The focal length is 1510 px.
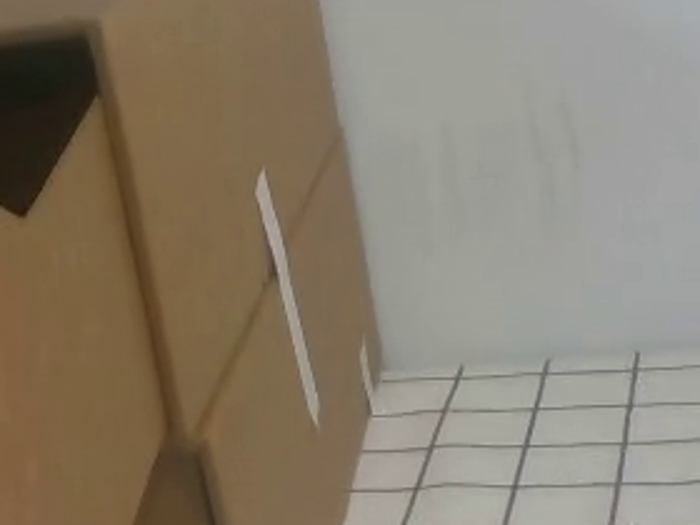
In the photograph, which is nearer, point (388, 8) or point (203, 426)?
point (203, 426)

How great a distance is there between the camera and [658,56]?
72.2cm

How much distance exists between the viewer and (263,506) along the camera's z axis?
545 mm

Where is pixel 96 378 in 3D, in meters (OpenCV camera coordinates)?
(-0.073, 0.033, 0.428)

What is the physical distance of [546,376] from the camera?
2.545 ft

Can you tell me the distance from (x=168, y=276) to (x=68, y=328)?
73 mm

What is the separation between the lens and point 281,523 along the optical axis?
1.856 feet

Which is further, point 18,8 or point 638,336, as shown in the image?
point 638,336

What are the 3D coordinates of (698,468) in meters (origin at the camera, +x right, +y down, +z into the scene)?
(0.153, 0.091, 0.670)

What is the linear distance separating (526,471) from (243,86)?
0.752 ft

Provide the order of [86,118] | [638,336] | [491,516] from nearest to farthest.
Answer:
[86,118] → [491,516] → [638,336]

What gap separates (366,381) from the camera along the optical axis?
29.87 inches

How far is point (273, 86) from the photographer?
635 millimetres

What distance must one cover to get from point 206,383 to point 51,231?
11.4 centimetres

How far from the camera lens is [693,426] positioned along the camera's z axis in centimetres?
70.6

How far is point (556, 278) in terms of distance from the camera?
776mm

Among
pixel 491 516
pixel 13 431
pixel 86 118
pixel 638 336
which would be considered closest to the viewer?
pixel 13 431

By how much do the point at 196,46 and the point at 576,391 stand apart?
31.1 cm

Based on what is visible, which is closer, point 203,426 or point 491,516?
point 203,426

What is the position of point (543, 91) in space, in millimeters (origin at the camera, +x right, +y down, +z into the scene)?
(93, -82, 738)

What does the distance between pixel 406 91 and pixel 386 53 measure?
0.02 m

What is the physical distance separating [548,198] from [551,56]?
0.238ft

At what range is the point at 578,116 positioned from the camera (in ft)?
2.43
